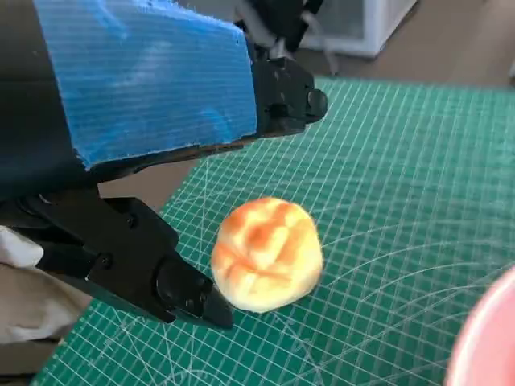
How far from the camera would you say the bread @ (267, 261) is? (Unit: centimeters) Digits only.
19.0
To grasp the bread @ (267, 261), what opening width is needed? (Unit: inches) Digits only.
2.8
